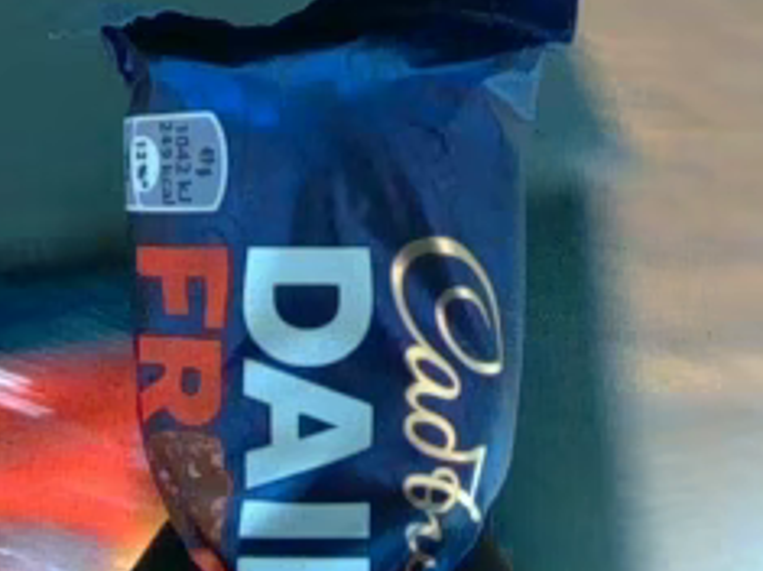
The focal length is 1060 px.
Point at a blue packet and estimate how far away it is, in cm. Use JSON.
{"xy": [329, 121], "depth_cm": 7.5}
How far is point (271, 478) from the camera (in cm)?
7.4
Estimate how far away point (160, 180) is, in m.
0.077
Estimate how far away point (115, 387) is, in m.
0.168
